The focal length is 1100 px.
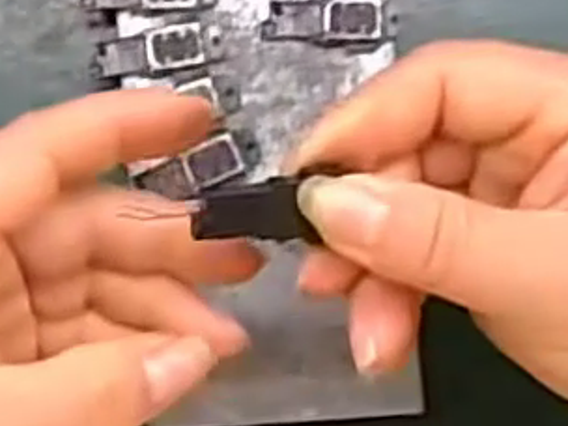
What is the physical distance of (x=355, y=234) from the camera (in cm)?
23.9

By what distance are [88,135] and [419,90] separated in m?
0.07

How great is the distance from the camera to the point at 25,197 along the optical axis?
23.1 centimetres

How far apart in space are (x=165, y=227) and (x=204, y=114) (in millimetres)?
29

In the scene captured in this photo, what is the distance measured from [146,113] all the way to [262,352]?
97mm

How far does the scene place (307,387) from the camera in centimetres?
31.3

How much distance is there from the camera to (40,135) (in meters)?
0.23

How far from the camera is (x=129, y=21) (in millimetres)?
322

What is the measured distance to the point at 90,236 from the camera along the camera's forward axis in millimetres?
254

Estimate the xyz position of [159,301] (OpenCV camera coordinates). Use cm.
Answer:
(-3.0, 2.1, 26.4)

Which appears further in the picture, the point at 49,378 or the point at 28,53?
the point at 28,53

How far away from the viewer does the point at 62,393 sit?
223mm

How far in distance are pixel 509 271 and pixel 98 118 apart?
0.09 m

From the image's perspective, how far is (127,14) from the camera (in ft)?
1.06

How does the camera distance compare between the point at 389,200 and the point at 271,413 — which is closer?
the point at 389,200

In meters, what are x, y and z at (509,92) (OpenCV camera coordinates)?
(0.046, -0.025, 0.238)

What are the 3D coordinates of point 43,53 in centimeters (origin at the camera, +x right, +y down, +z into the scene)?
(-7.3, -4.9, 32.9)

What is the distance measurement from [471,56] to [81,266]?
101mm

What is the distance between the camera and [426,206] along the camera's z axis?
23.7 cm

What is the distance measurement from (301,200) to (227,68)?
9.3 centimetres
